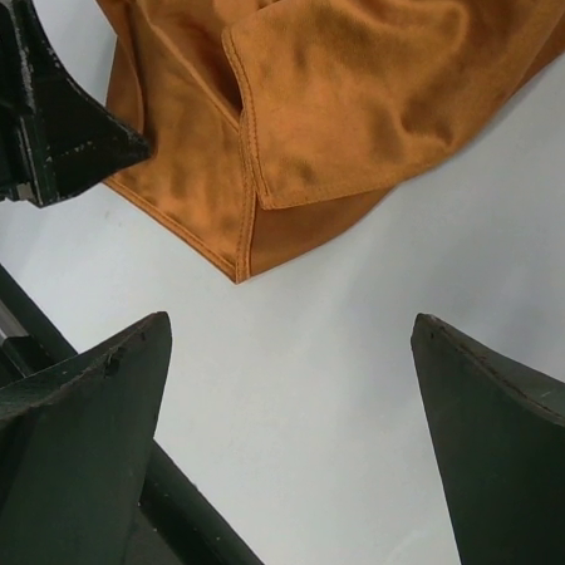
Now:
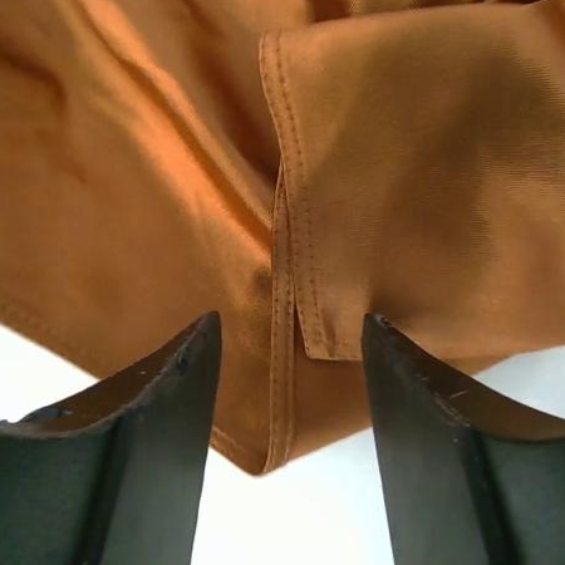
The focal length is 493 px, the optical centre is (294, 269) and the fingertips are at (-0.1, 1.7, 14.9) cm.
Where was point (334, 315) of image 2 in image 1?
[272, 180]
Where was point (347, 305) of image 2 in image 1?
[278, 173]
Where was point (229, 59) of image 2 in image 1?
[214, 47]
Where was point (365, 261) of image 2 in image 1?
[288, 145]
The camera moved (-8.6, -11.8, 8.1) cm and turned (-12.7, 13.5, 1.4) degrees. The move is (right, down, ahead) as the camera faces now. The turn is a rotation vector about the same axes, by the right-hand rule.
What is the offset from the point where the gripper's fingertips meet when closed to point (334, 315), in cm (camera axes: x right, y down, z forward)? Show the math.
Same point in image 1: (272, 180)
Lens distortion: small
Without the rotation = (272, 180) rotated by (12.7, -13.5, -1.4) degrees = (142, 56)
Disparity in y = 56 - 315 = -259 px
Pixels from centre = 56 - 269 = -213 px
Depth = (focal length * move down - pixels from centre * move ahead) / disparity = (493 * (-11.8) - (-213) * 8.1) / (-259) = (-5817.4 - (-1725.3)) / (-259) = -4092.1 / (-259) = 15.8 cm
Right of the camera = (x - centre x) * depth / focal length = (334 - 294) * 15.8 / 493 = 1.3 cm
Down from the camera = (y - centre y) * depth / focal length = (315 - 269) * 15.8 / 493 = 1.5 cm
From the fingertips = (right, down, depth) - fingertips = (1.3, 1.5, 15.8) - (-0.1, 1.7, 14.9) = (1.4, -0.2, 0.9) cm
If I closed now, would that point be between the fingertips? maybe
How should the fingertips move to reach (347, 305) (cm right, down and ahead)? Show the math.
Same point in image 1: (278, 173)
Lens distortion: small
Without the rotation = (278, 173) rotated by (12.7, -13.5, -1.4) degrees = (148, 48)
Disparity in y = 48 - 305 = -257 px
Pixels from centre = 48 - 269 = -221 px
Depth = (focal length * move down - pixels from centre * move ahead) / disparity = (493 * (-11.8) - (-221) * 8.1) / (-257) = (-5817.4 - (-1790.1)) / (-257) = -4027.3 / (-257) = 15.7 cm
Right of the camera = (x - centre x) * depth / focal length = (347 - 294) * 15.7 / 493 = 1.7 cm
Down from the camera = (y - centre y) * depth / focal length = (305 - 269) * 15.7 / 493 = 1.1 cm
From the fingertips = (right, down, depth) - fingertips = (1.7, 1.1, 15.7) - (-0.1, 1.7, 14.9) = (1.8, -0.6, 0.8) cm
If I closed now, would that point be between the fingertips? maybe
